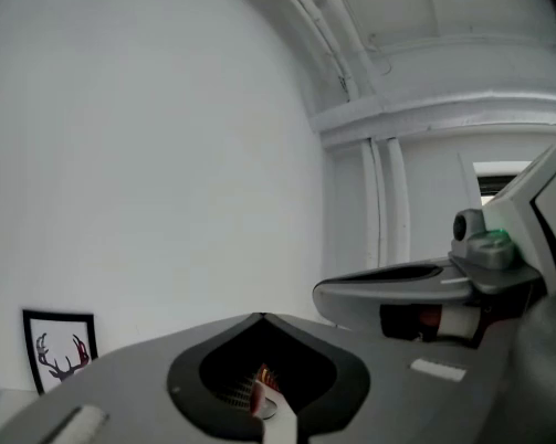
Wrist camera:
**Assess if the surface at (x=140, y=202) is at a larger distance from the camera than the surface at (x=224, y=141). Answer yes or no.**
no

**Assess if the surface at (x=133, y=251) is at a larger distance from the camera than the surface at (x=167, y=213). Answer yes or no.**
no

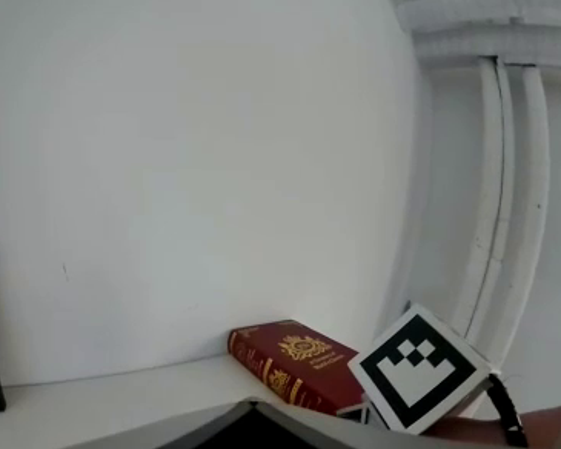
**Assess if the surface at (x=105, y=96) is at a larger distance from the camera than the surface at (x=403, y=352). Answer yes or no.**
yes

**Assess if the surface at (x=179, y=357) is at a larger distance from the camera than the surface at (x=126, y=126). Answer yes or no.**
yes

